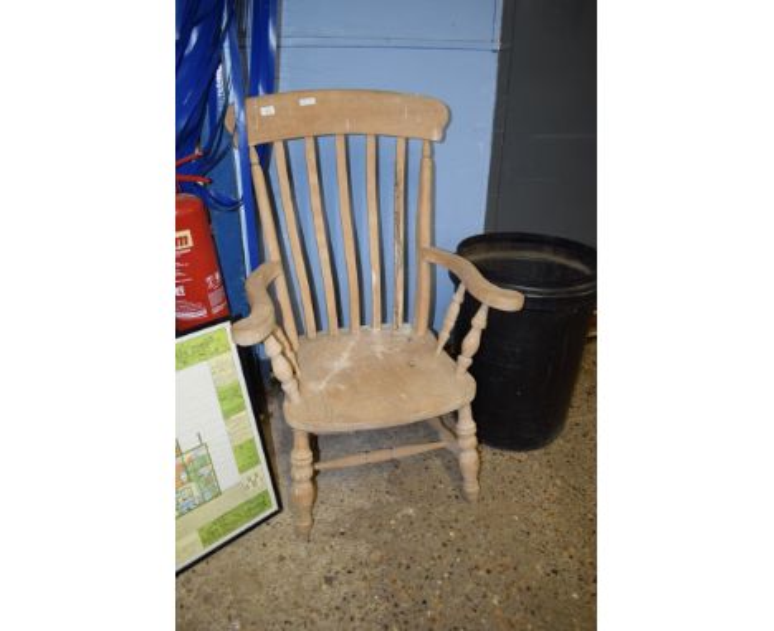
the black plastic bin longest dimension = 2.1 ft.
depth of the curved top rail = 4.9 ft.
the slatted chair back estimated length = 2.0 ft.
